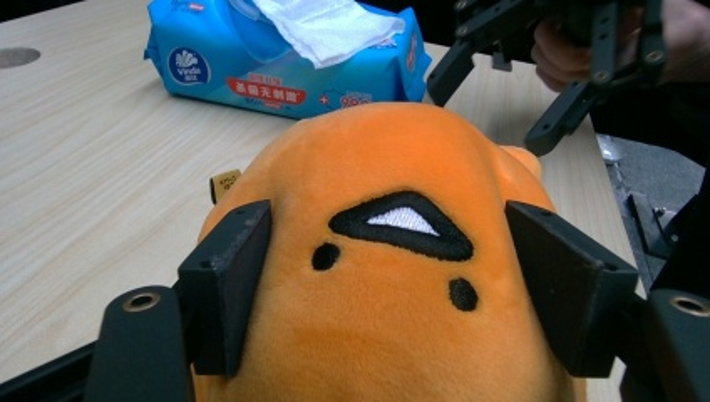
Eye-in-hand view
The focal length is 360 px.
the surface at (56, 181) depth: 22 centimeters
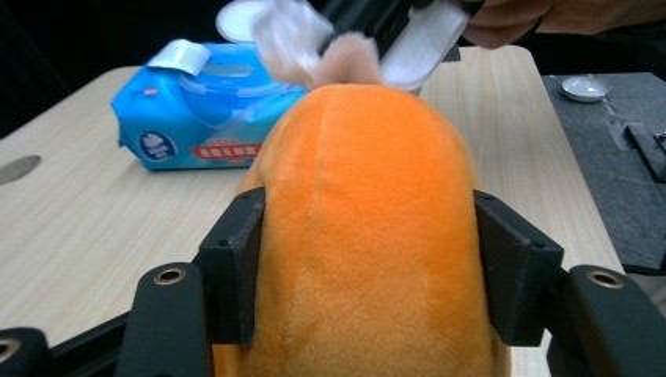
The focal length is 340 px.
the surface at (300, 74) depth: 13 centimeters
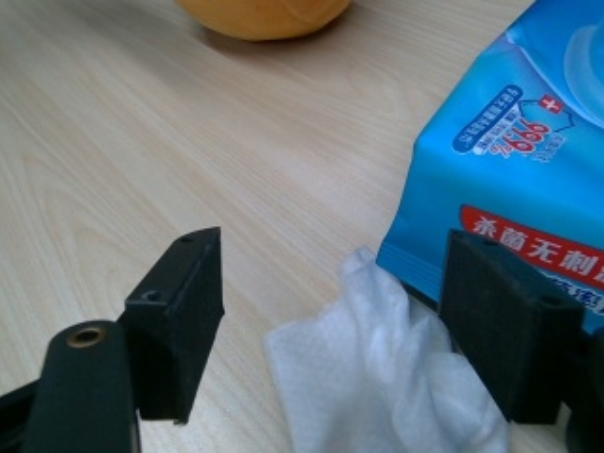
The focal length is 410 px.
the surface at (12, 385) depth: 17 centimeters
